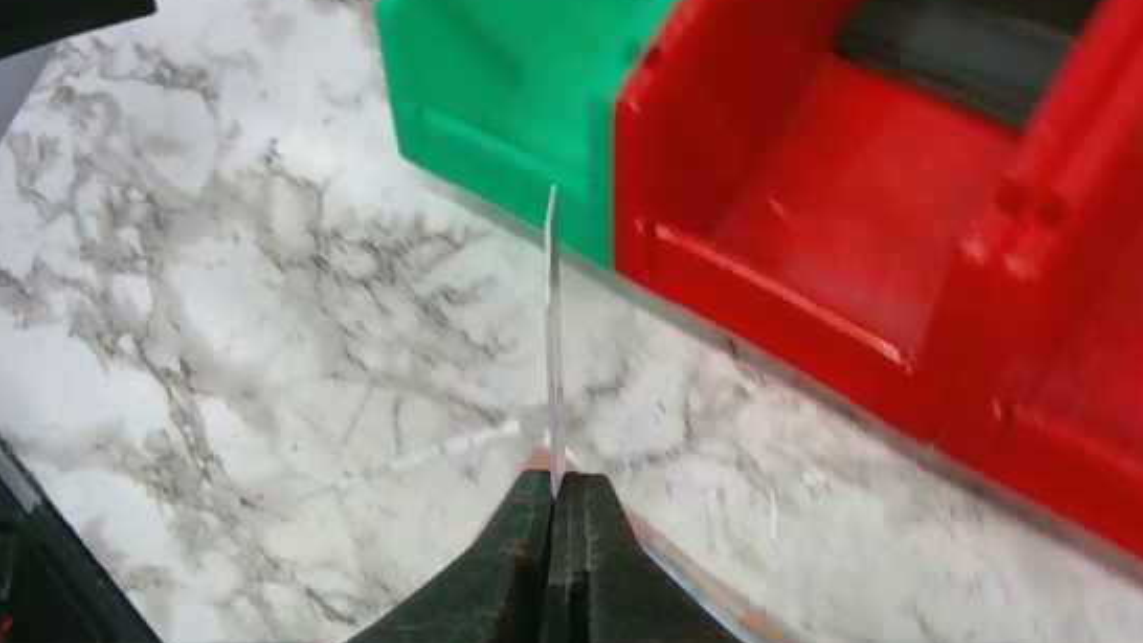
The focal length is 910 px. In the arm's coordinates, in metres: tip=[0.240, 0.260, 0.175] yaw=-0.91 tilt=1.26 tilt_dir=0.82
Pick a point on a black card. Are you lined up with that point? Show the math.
Black card: pixel (991, 15)
Going straight down, the gripper lands at: (806, 588)
Offset right in the picture ≈ 0.082 m
Offset up in the picture ≈ 0.177 m
Picture right, in the arm's axes = (cos(yaw), sin(yaw)) = (cos(-0.91), sin(-0.91)) = (0.614, -0.790)
Picture up, in the arm's axes = (-sin(yaw), cos(yaw)) = (0.790, 0.614)
Move = offset right * picture right + offset up * picture up = 0.082 * (0.614, -0.790) + 0.177 * (0.790, 0.614) = (0.190, 0.044) m
Goal = tip + move = (0.240, 0.260) + (0.190, 0.044) = (0.430, 0.304) m
Length of the move = sqrt(0.190^2 + 0.044^2) = 0.195 m
Lined up (within 0.02 m)? 0.195 >= 0.02, so no
